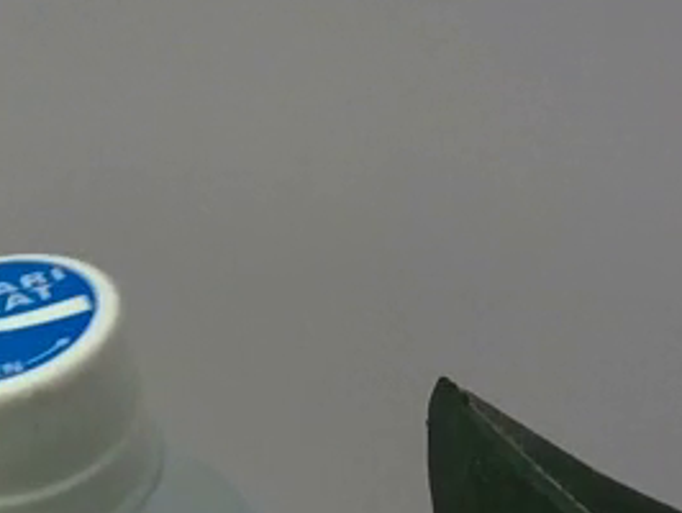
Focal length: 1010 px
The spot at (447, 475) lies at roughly 13.7 centimetres from the camera.
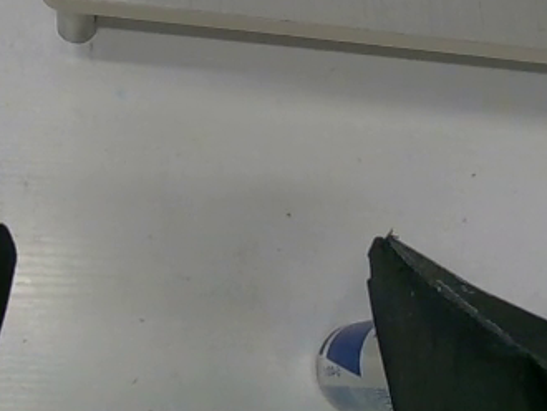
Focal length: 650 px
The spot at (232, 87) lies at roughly 41.9 centimetres from the camera.
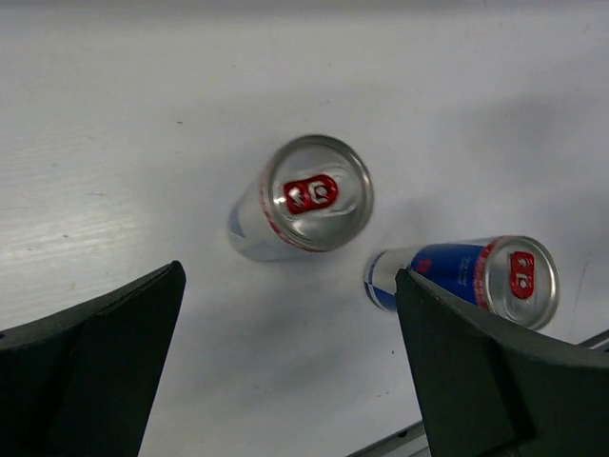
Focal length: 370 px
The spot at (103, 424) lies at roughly 9.1 centimetres from the camera.
